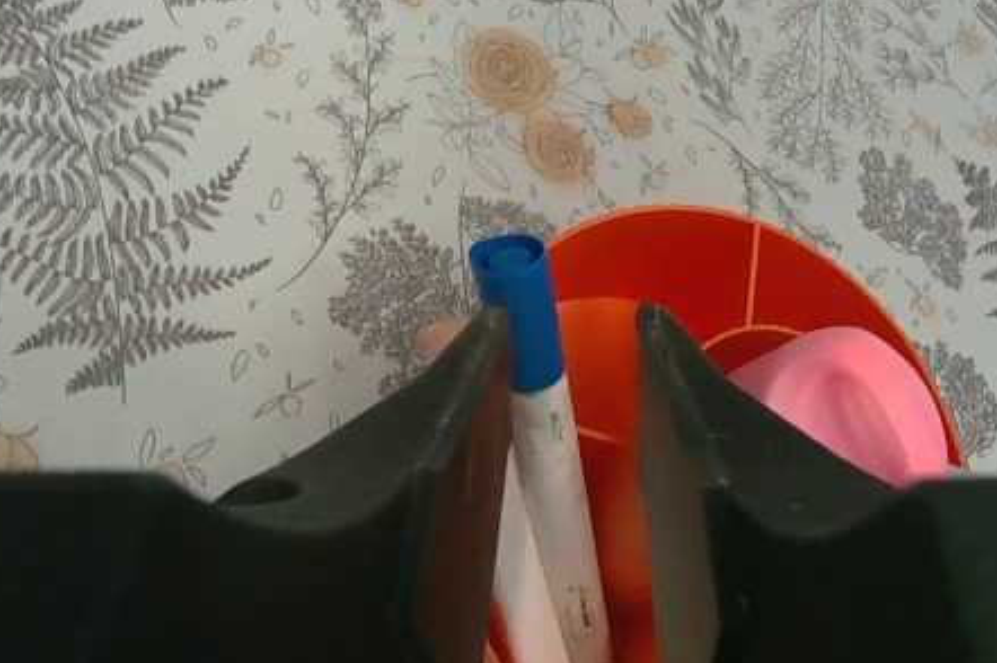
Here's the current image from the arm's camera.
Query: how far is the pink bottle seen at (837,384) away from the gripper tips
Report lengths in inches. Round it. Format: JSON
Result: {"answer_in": 2}
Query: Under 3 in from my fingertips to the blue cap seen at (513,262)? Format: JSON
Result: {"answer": true}
